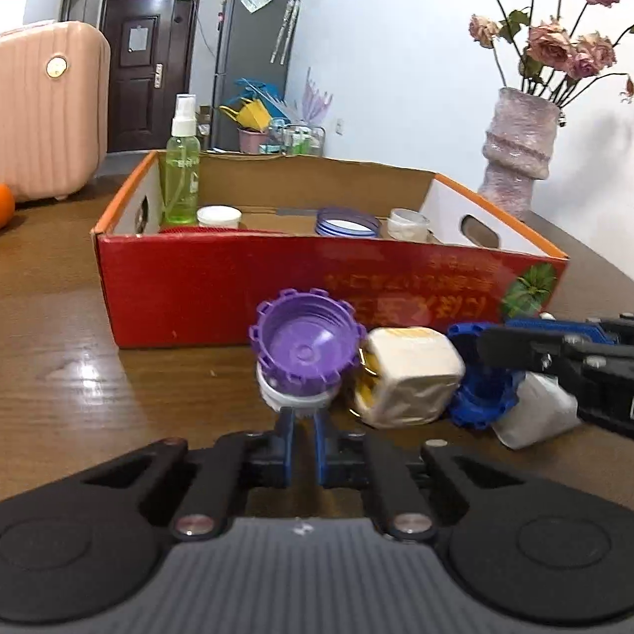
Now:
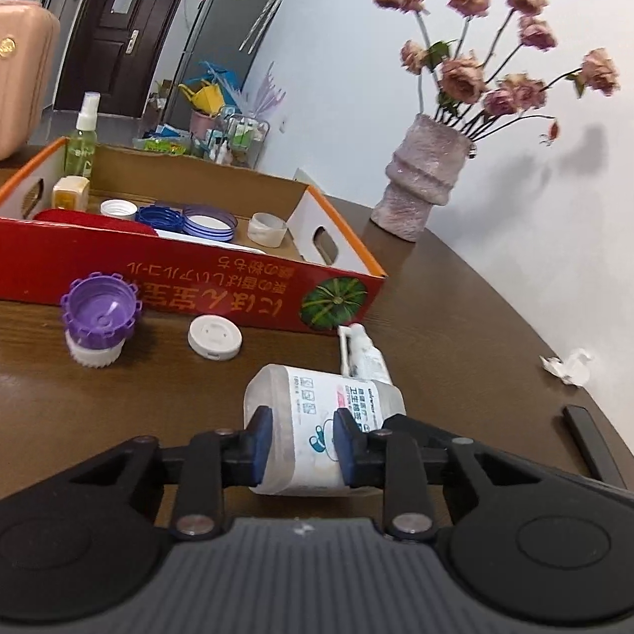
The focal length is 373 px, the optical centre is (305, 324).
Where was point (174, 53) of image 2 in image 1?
[205, 78]
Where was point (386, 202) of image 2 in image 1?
[490, 184]
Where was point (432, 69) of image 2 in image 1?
[510, 40]
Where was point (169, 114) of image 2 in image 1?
[216, 138]
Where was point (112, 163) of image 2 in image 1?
[222, 172]
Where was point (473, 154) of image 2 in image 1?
[562, 122]
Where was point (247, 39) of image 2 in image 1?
[276, 50]
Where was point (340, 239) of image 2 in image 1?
[497, 225]
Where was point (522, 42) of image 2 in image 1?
[588, 1]
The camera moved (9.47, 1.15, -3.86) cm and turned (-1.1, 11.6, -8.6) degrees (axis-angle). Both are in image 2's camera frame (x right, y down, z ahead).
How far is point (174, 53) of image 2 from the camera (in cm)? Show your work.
In image 1: (205, 78)
Lens distortion: too large to triangulate
Depth ≈ 331.4 cm
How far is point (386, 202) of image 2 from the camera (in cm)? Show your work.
In image 1: (490, 184)
Lens distortion: too large to triangulate
Depth ≈ 67.8 cm
